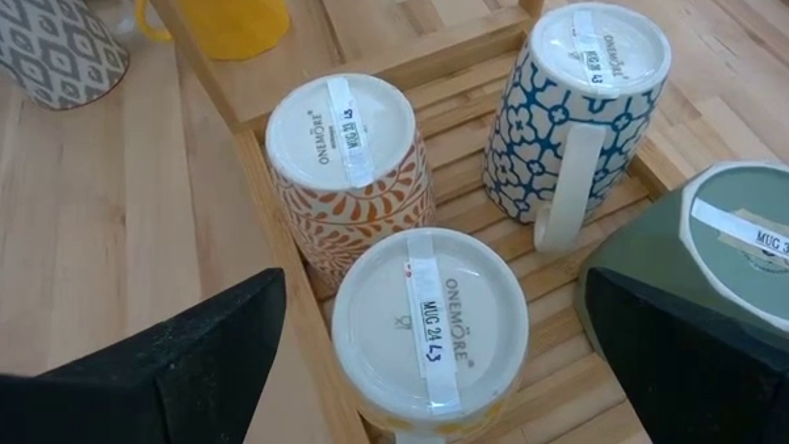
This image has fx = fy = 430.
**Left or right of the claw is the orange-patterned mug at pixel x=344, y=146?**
left

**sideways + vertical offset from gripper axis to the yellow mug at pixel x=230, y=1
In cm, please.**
14.3 left; 9.2 up

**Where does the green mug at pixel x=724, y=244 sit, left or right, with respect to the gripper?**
right

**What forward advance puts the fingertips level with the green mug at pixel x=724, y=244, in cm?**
4.8

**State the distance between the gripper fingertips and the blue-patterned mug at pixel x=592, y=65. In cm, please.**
14.5

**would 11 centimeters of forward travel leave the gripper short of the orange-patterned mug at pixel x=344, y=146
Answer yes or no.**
No

